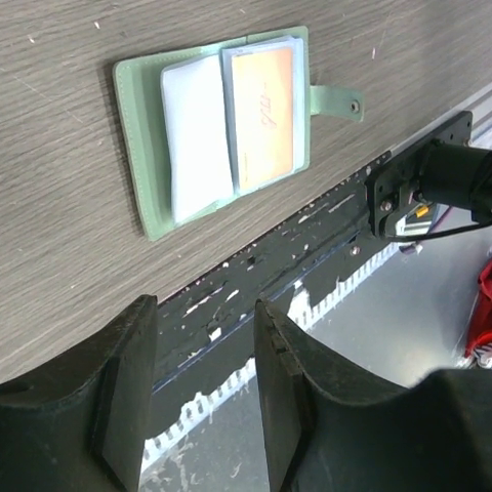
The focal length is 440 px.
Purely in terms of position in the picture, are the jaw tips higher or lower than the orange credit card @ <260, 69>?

lower

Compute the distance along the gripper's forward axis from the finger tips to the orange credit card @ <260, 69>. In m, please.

roughly 0.185 m

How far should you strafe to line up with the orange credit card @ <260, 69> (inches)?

right: 1.3 in

